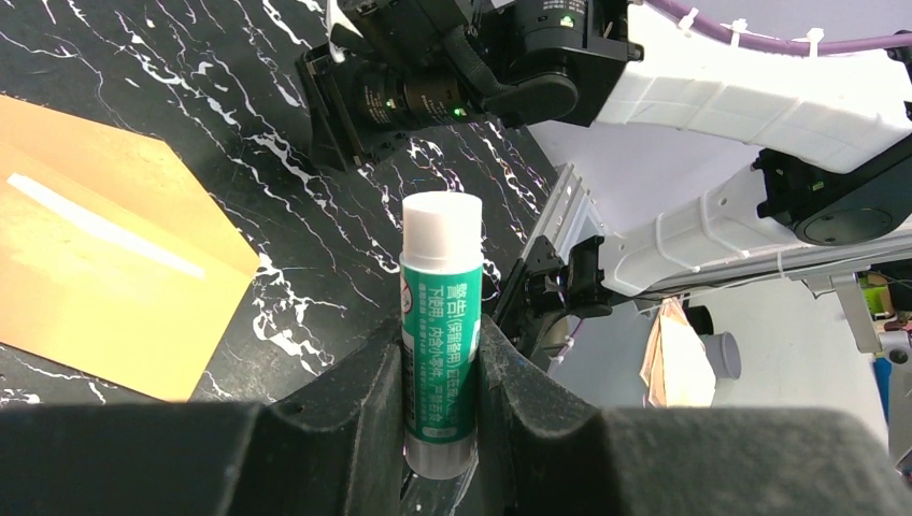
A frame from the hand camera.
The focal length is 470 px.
* **farther one between the glue stick at <441, 214> and the orange envelope at <128, 260>:** the orange envelope
* **breadth of the glue stick at <441, 214>:** 2 centimeters
